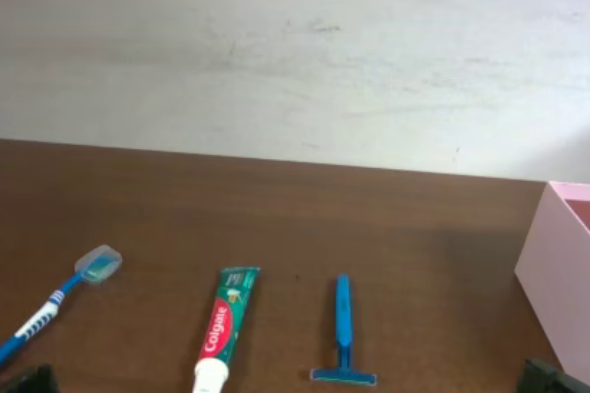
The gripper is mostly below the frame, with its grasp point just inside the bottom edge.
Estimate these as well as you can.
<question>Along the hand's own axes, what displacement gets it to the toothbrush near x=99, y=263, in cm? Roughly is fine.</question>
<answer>left: 16, down: 13 and forward: 26</answer>
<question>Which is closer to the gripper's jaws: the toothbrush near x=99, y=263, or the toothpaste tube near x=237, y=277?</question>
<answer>toothpaste tube</answer>
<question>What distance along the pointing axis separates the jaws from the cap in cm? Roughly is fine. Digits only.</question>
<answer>15</answer>
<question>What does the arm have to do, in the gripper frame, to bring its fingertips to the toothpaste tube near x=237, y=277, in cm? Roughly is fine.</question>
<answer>left: 4, down: 14 and forward: 25</answer>
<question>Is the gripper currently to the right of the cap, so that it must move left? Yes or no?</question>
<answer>Yes</answer>
